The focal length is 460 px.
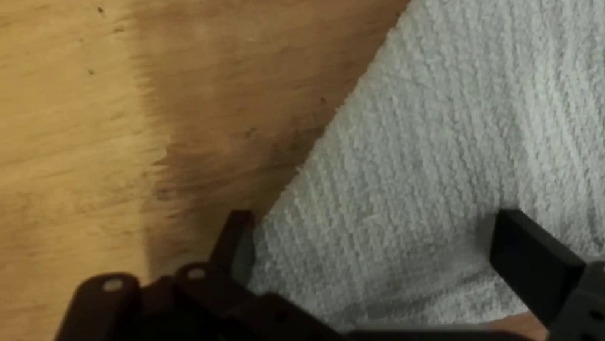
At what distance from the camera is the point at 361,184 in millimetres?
149

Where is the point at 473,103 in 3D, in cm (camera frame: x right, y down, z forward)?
(5.4, -2.1, 14.7)

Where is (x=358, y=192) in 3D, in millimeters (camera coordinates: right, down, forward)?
(18, 7, 149)

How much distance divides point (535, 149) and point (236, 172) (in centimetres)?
10.0

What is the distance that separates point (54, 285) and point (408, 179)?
0.13 metres

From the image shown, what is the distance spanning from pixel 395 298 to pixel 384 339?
7.1 cm

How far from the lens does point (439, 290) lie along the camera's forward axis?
164mm

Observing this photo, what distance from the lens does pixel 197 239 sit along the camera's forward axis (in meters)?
0.16

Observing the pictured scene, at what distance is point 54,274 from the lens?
0.508 ft

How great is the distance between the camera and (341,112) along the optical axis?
147mm

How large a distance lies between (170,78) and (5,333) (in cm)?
10.6

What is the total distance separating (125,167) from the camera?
151mm

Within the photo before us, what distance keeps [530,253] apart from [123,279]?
0.12 meters

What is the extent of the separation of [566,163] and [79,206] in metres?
0.16

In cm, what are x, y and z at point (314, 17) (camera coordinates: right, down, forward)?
(0.4, -5.0, 14.7)

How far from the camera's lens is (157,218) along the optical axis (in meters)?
0.15

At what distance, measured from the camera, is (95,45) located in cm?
14.3

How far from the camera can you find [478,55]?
143mm
